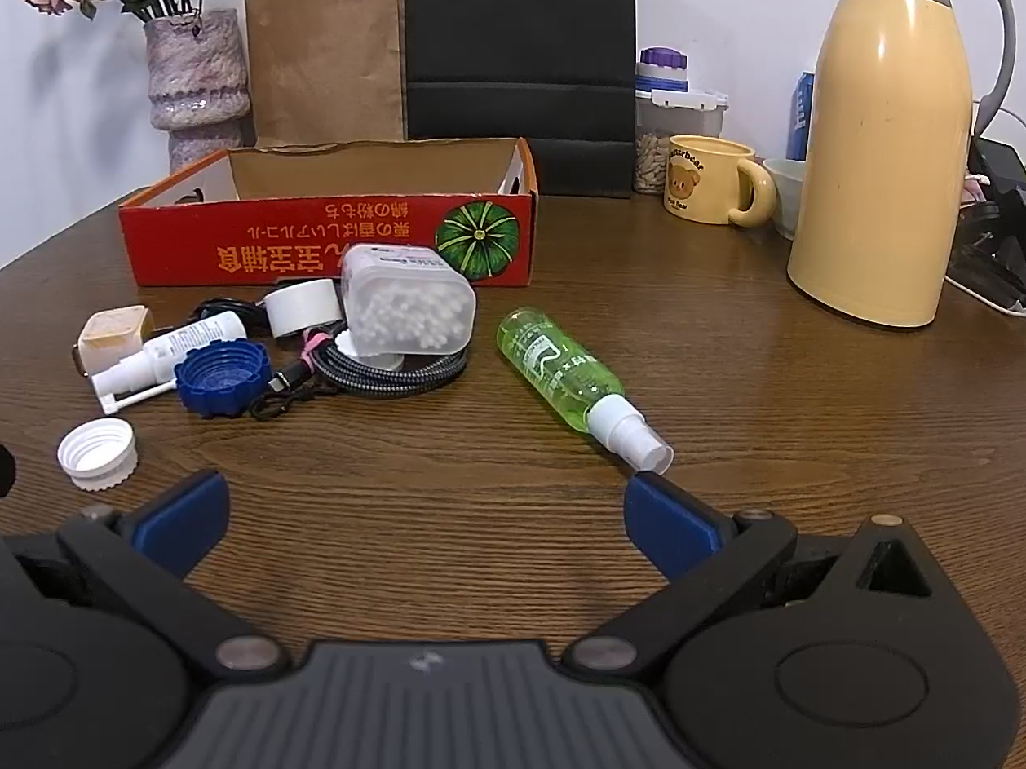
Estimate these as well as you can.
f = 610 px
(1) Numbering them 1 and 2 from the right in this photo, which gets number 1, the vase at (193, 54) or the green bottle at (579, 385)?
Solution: the green bottle
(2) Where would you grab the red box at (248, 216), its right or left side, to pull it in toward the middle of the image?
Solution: right
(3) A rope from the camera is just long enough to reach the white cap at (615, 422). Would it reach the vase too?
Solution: no
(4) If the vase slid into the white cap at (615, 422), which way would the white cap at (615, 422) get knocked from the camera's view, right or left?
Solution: right
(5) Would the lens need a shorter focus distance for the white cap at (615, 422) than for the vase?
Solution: yes
